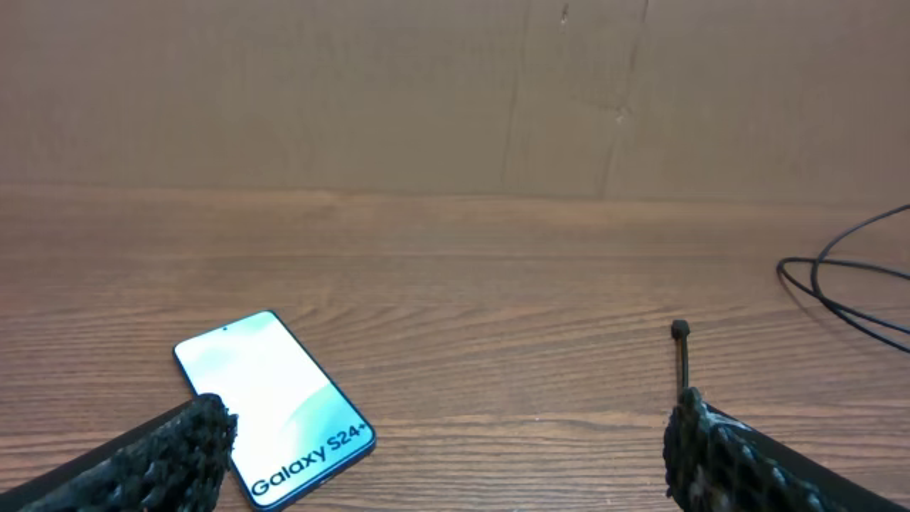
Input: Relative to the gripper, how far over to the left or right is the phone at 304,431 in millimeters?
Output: left: 91 mm
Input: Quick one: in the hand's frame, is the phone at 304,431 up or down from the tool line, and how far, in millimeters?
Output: down: 144 mm
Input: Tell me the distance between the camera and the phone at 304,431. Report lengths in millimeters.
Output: roughly 277 mm
